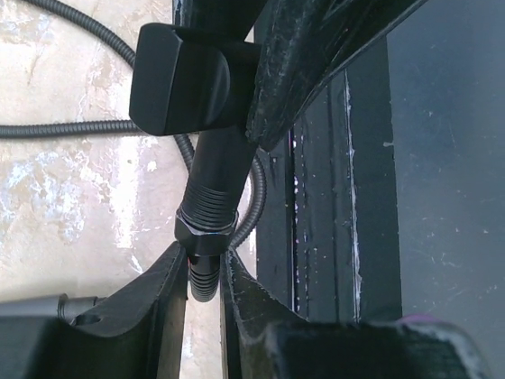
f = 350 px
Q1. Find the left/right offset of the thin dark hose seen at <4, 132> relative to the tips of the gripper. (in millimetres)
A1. 202 mm left.

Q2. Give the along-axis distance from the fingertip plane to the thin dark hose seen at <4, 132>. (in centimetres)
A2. The thin dark hose seen at <4, 132> is 18.9 cm ahead.

